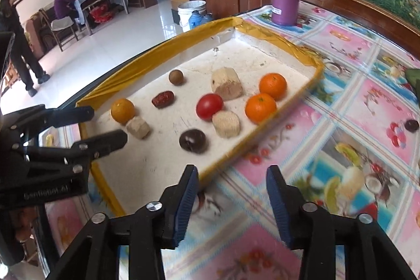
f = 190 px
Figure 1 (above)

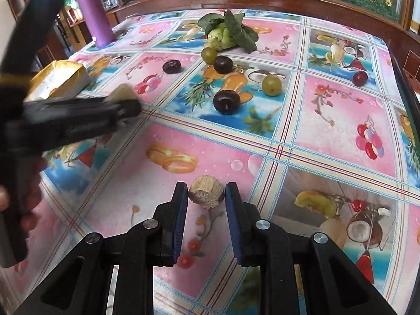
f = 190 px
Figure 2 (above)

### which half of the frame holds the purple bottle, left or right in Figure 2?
Left

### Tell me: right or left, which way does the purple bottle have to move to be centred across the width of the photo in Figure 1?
Left

